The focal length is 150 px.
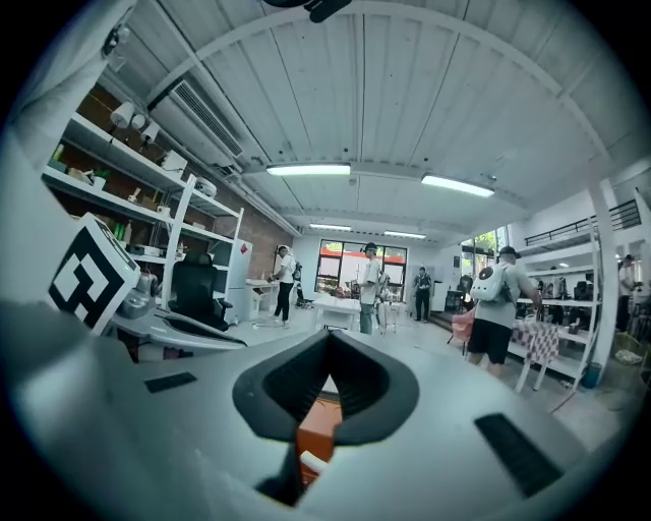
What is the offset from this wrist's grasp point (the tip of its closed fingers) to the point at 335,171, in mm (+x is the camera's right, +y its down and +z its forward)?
(75, -1147, 1767)

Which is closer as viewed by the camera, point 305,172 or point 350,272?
point 305,172

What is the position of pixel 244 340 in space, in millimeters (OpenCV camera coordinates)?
(-1250, 1260, 1900)

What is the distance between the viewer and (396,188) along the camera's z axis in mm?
2590

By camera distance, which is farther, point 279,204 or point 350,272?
point 350,272

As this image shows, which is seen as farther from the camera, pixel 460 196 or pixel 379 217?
pixel 379 217

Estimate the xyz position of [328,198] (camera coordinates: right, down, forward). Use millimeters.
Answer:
(-45, -1282, 3412)

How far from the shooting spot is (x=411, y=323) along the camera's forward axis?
374.6 cm

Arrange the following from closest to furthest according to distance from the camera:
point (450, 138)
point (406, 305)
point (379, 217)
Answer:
point (450, 138) < point (379, 217) < point (406, 305)

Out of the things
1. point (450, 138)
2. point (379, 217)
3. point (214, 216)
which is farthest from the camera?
point (379, 217)

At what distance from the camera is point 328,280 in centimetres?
512.3

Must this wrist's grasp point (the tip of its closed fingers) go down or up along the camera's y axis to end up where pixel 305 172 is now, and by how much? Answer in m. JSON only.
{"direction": "up", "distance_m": 1.191}

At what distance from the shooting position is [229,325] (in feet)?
7.203

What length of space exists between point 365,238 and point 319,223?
164.7 cm

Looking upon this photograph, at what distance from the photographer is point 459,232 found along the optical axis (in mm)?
3358

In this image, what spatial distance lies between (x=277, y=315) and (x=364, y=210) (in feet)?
10.545

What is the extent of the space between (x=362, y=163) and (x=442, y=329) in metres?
4.250

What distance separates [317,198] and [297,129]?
1871mm

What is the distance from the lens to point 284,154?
2111mm

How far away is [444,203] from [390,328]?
3034mm

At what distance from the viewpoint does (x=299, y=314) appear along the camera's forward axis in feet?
12.424

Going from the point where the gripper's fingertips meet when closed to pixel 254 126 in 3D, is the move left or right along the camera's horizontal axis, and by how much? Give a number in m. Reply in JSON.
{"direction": "left", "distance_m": 0.999}

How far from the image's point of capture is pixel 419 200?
9.160 ft

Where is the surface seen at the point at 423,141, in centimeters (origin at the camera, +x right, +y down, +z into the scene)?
(116.2, -139.8, 146.9)

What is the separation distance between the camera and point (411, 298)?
4.566 metres

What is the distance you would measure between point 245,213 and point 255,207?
0.906ft

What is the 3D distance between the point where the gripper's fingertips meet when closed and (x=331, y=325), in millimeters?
1897
